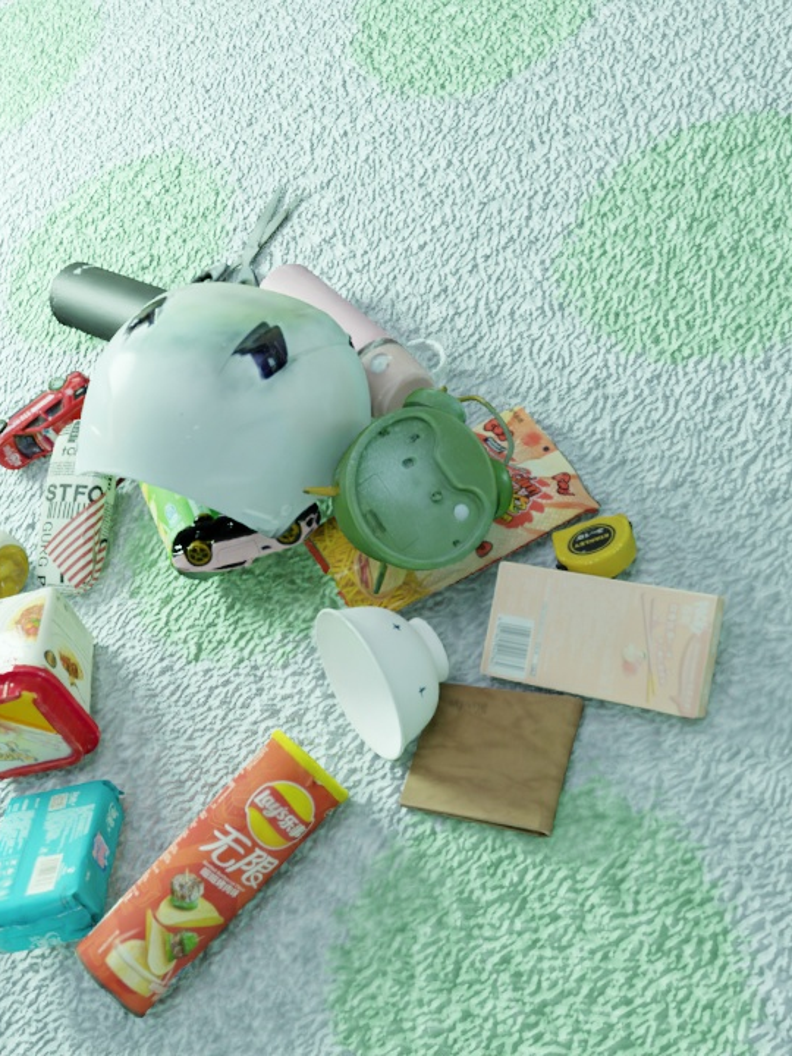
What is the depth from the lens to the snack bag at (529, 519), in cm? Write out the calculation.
Edge pixels: (326, 574), (563, 455)
Actual span across the line of sight: about 20.6 cm
Apparent span = sqrt((563 - 326)^2 + (574 - 455)^2) = 265 px
Focal length: about 1350 px
Distance from the camera = focal length * actual span / apparent span = 1350 * 20.6 / 265 = 104.9 cm
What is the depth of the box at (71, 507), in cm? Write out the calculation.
Edge pixels: (79, 422), (56, 587)
Actual span across the line of sight: about 14.9 cm
Apparent span = sqrt((79 - 56)^2 + (587 - 422)^2) = 167 px
Distance from the camera = focal length * actual span / apparent span = 1350 * 14.9 / 167 = 120.4 cm
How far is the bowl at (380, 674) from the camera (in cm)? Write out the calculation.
Edge pixels: (382, 608), (383, 758)
Actual span across the line of sight: about 10.9 cm
Apparent span = sqrt((383 - 382)^2 + (758 - 608)^2) = 150 px
Distance from the camera = focal length * actual span / apparent span = 1350 * 10.9 / 150 = 98.1 cm
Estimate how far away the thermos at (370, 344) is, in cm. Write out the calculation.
Edge pixels: (279, 266), (402, 406)
Actual span across the line of sight: about 16.2 cm
Apparent span = sqrt((402 - 279)^2 + (406 - 266)^2) = 186 px
Distance from the camera = focal length * actual span / apparent span = 1350 * 16.2 / 186 = 117.6 cm
